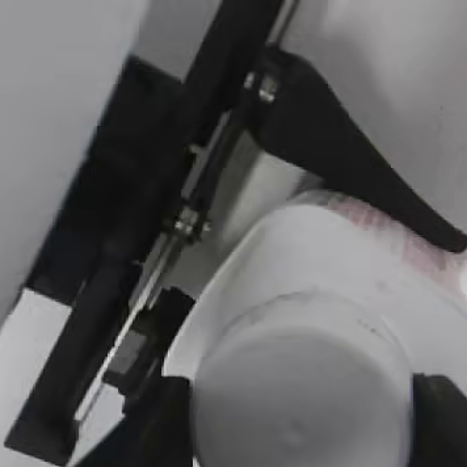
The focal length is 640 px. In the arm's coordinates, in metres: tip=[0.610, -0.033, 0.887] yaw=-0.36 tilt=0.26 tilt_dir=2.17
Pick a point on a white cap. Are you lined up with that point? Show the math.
White cap: pixel (297, 426)
Where the gripper would land: (304, 425)
Offset right in the image ≈ 0.002 m
Offset up in the image ≈ 0.007 m
Image right, in the arm's axes = (cos(yaw), sin(yaw)) = (cos(-0.36), sin(-0.36)) = (0.936, -0.352)
Image up, in the arm's axes = (-sin(yaw), cos(yaw)) = (0.352, 0.936)
Move = offset right · image right + offset up · image up = 0.002 · (0.936, -0.352) + 0.007 · (0.352, 0.936) = (0.004, 0.006) m
New position = tip + move = (0.610, -0.033) + (0.004, 0.006) = (0.614, -0.027) m
Length of the move = √(0.004² + 0.006²) = 0.007 m
Lined up (within 0.02 m)? 0.007 < 0.02, so yes
